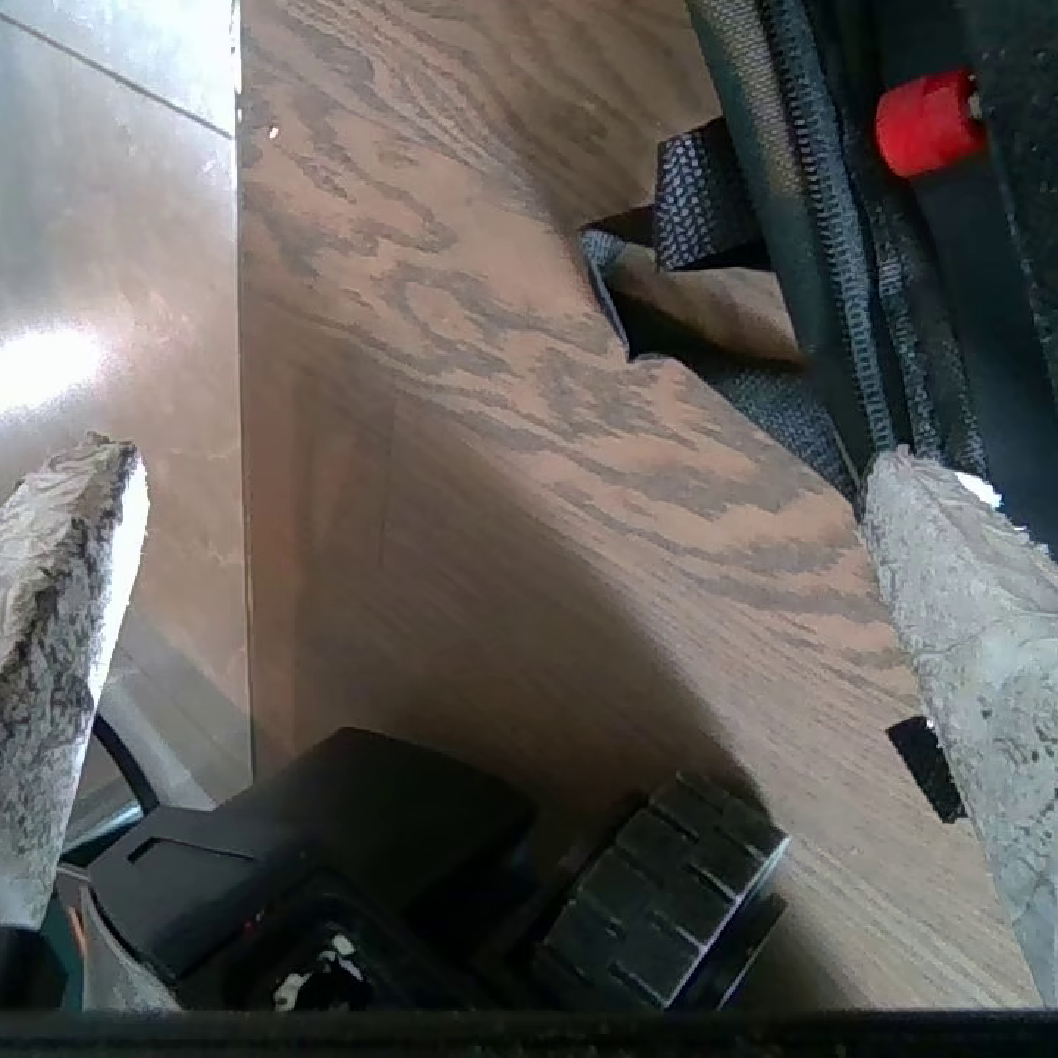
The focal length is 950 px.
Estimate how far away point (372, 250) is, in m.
0.461
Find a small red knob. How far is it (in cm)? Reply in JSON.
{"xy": [929, 130], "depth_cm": 15.5}
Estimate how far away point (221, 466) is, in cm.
66.9
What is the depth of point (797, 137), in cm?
16.9
